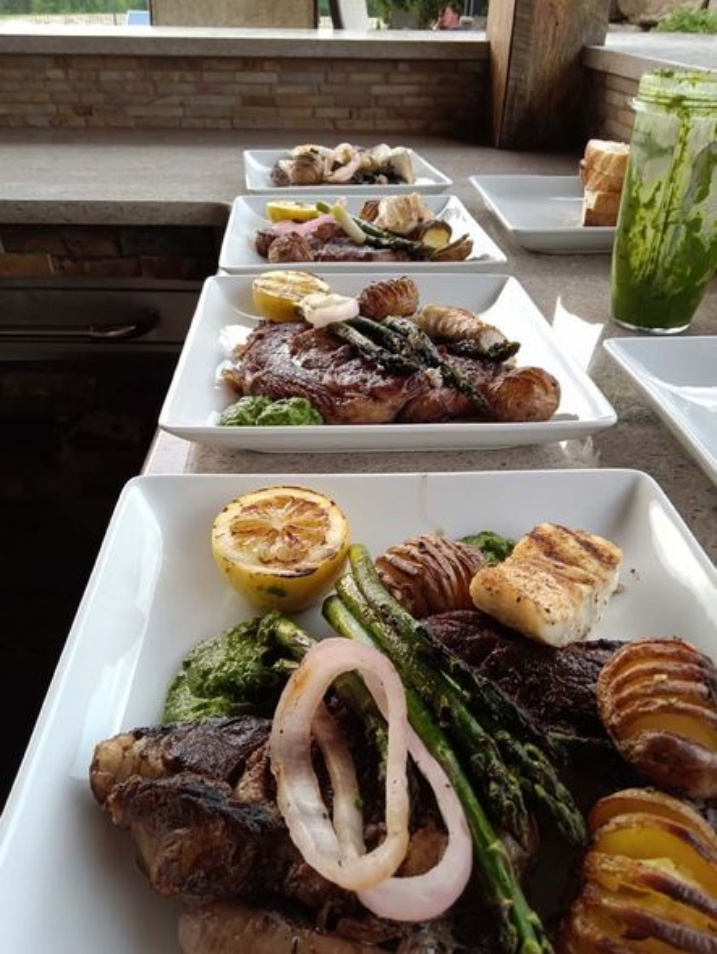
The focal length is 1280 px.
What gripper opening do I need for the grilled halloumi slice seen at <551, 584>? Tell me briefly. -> Roughly 50 mm.
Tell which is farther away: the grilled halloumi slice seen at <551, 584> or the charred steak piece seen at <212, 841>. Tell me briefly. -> The grilled halloumi slice lies farther out.
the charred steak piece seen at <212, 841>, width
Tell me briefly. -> roughly 40 mm
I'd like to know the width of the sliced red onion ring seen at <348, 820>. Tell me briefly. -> 56 mm wide.
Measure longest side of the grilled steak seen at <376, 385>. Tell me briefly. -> Somewhere around 187 mm.
